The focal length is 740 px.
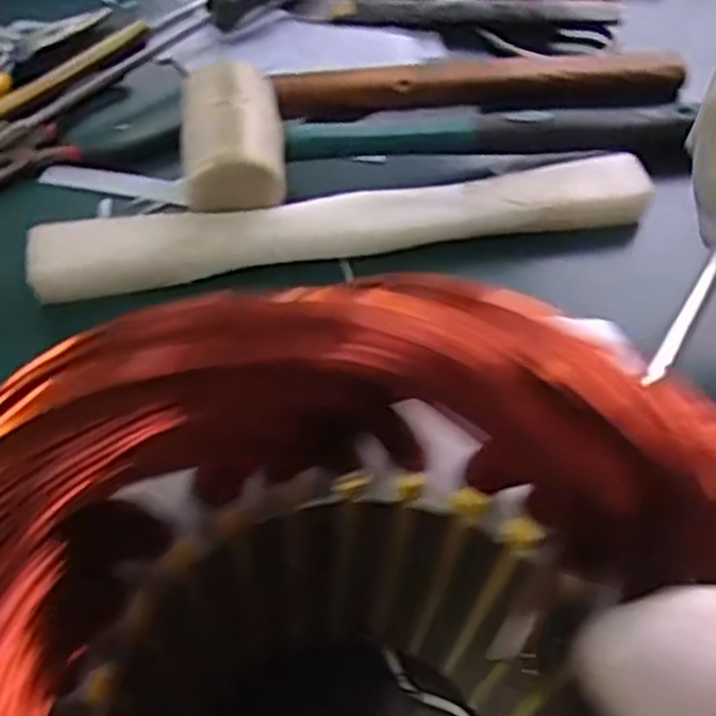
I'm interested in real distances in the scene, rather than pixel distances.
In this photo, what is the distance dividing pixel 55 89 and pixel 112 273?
15.9cm

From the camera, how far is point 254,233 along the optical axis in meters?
0.352

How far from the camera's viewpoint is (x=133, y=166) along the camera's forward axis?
0.403 meters

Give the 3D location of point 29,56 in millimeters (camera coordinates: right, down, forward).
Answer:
(-193, -177, 453)

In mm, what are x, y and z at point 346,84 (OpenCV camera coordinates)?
(-6, -153, 426)

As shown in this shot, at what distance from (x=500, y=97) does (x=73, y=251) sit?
0.250m

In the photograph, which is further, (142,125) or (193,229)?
(142,125)

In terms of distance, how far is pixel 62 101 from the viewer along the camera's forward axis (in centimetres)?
42.9

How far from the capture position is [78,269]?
0.338m

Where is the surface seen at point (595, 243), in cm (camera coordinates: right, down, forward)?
(12.3, -6.0, 38.4)

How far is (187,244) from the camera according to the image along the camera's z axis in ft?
1.138

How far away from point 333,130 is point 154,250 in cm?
11.3

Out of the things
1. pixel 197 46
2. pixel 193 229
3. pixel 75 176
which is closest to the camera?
pixel 193 229

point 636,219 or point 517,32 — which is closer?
point 636,219

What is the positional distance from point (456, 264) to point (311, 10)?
228 mm

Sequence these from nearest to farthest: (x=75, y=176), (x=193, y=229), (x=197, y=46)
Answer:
(x=193, y=229), (x=75, y=176), (x=197, y=46)

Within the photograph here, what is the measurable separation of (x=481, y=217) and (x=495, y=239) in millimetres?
17

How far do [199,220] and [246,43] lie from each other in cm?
17.9

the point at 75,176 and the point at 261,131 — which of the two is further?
the point at 75,176

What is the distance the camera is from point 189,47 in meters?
0.464

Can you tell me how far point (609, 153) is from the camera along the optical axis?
0.384 metres

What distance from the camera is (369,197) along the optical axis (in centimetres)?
36.2

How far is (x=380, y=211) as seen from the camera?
14.15 inches
